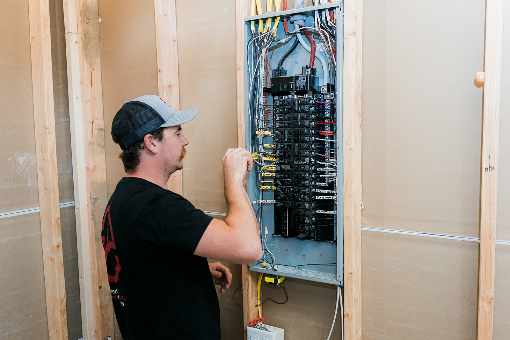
the gray and black trucker cap measured length: 0.27 meters.
